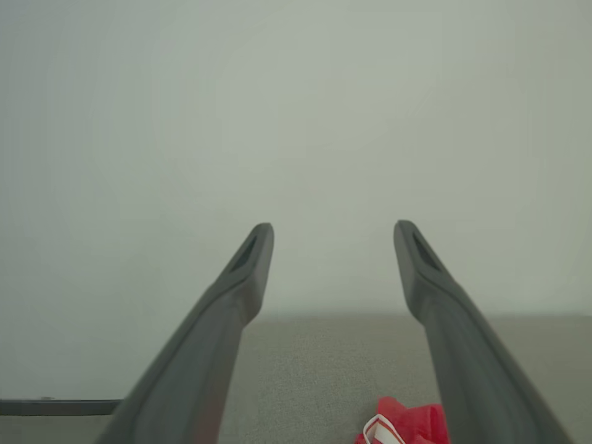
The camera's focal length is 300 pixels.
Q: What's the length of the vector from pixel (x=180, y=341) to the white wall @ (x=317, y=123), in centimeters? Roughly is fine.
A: 38 cm
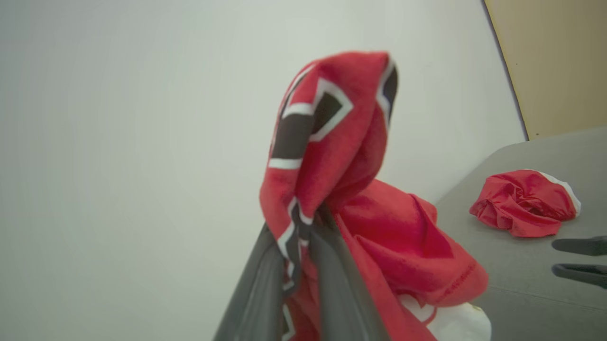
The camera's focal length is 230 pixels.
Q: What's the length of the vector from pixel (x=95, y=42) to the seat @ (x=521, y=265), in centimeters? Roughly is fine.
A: 86 cm
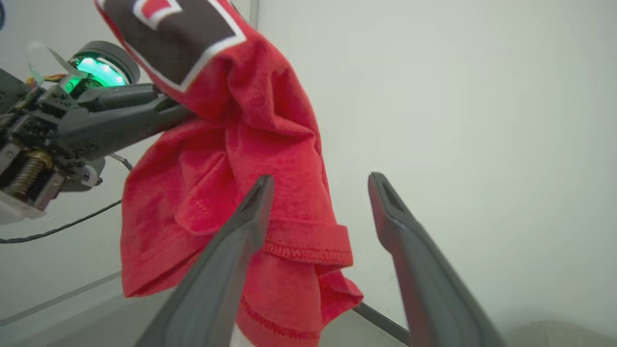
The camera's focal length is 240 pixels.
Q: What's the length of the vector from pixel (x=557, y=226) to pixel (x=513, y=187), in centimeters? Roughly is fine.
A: 10 cm
